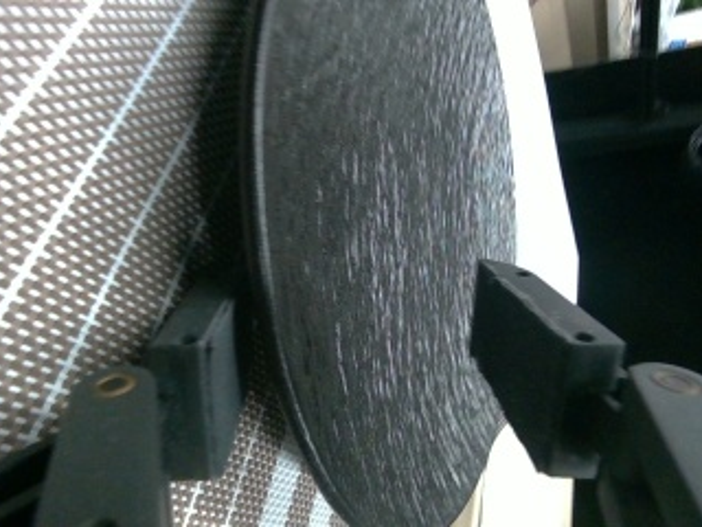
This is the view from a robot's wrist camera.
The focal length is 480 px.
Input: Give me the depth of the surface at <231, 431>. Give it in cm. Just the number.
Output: 7.6
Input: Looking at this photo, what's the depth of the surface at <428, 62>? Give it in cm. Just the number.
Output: 17.7
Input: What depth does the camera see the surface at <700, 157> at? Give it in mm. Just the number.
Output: 1271
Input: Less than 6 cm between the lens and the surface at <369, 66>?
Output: No.
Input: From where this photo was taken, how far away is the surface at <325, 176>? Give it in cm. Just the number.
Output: 11.6
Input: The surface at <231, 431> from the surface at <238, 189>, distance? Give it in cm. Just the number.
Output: 5.4
